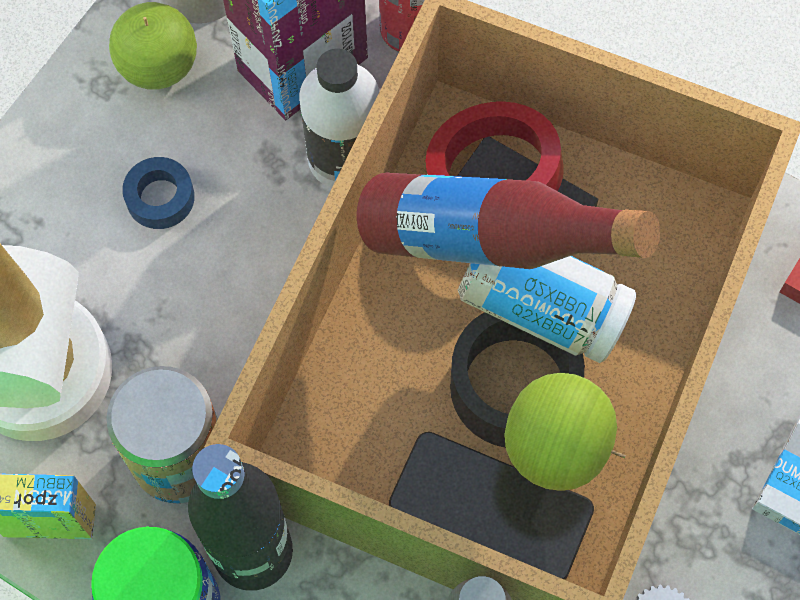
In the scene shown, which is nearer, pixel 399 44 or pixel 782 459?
pixel 782 459

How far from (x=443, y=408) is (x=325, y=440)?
94 millimetres

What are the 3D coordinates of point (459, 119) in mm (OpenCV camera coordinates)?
(47, -143, 1244)

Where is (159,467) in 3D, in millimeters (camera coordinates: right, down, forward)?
(-166, 116, 1087)

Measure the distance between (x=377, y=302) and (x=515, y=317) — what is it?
5.80 inches

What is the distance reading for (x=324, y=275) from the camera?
1.179m

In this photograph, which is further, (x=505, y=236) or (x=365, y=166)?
(x=365, y=166)

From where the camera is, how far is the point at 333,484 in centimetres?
106.6

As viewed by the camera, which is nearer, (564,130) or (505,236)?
(505,236)

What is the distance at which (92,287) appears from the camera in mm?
1250

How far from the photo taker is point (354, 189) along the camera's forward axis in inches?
45.84

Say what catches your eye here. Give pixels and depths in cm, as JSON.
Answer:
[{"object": "can", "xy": [161, 429], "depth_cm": 109.2}]

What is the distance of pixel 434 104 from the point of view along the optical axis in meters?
1.305

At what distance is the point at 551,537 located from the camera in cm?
116.2

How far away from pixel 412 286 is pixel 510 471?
170 mm

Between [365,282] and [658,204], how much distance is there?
24.6cm

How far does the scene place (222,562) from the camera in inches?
42.49

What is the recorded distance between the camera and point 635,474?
1.188m
